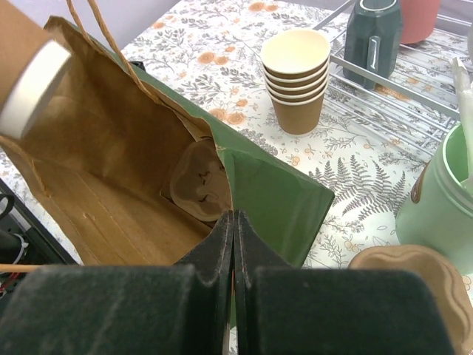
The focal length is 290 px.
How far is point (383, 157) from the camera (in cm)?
42.5
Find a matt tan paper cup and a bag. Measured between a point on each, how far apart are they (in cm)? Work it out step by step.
Matt tan paper cup: pixel (294, 53), depth ≈ 36.8 cm
Bag: pixel (97, 159), depth ≈ 30.3 cm
Difference across the image ≈ 26.0 cm
Depth difference = 36.8 − 30.3 = 6.5 cm
Distance = √(difference across the image² + depth difference²) = √(26.0² + 6.5²) = 26.8 cm
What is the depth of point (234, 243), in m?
0.101
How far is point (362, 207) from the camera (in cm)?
39.4
